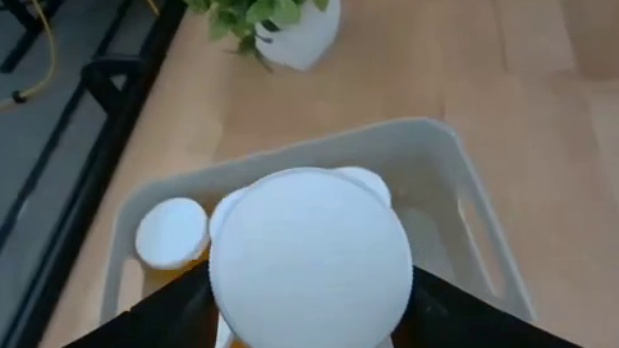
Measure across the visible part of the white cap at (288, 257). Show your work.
Physical span ≈ 4.3 cm
Opposite edges: (224, 225), (402, 314)
Span in the image = √((402 - 224)² + (314 - 225)²) = 199 px
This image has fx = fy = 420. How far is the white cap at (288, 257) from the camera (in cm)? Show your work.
Distance from the camera = focal length · physical span / span in the image = 420 · 4.3 / 199 = 9.1 cm
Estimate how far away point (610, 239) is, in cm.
23.1
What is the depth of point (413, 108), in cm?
32.2
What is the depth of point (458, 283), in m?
0.244
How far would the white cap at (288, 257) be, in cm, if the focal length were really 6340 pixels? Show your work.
Distance from the camera = focal length · physical span / span in the image = 6340 · 4.3 / 199 = 137.0 cm
